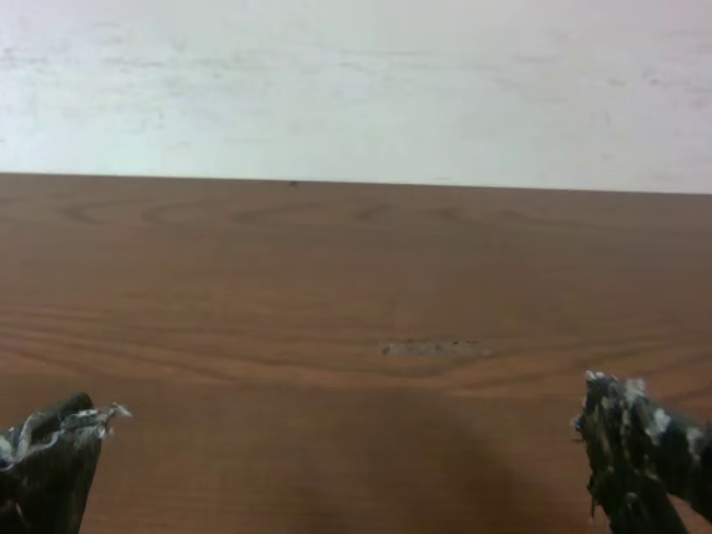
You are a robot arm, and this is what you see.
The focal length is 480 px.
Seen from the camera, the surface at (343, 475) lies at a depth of 26.9 centimetres.
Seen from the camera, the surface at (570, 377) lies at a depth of 34.3 centimetres.
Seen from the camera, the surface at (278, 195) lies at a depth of 57.4 centimetres.
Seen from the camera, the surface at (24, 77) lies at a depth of 54.3 centimetres.
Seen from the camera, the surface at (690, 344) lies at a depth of 37.8 centimetres.
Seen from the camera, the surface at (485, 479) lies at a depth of 27.2 centimetres.
